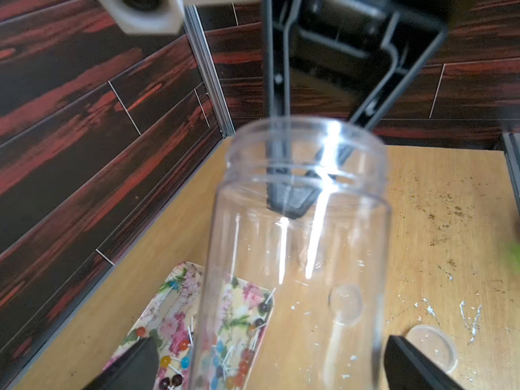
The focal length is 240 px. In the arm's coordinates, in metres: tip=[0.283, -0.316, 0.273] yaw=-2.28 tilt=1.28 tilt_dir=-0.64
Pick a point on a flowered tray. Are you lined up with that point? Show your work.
Flowered tray: pixel (165, 323)
Spot straight below the gripper: (267, 349)
Error right in the image ≈ -0.227 m
Error up in the image ≈ 0.131 m
Image right, in the arm's axes = (cos(yaw), sin(yaw)) = (cos(-2.28), sin(-2.28)) = (-0.651, -0.759)
Image up, in the arm's axes = (-sin(yaw), cos(yaw)) = (0.759, -0.651)
Move = error right · image right + error up · image up = -0.227 · (-0.651, -0.759) + 0.131 · (0.759, -0.651) = (0.247, 0.087) m
Goal = tip + move = (0.283, -0.316) + (0.247, 0.087) = (0.530, -0.229) m
Distance to move = √(0.247² + 0.087²) = 0.262 m
Lined up (within 0.02 m)? 0.262 ≥ 0.02, so no
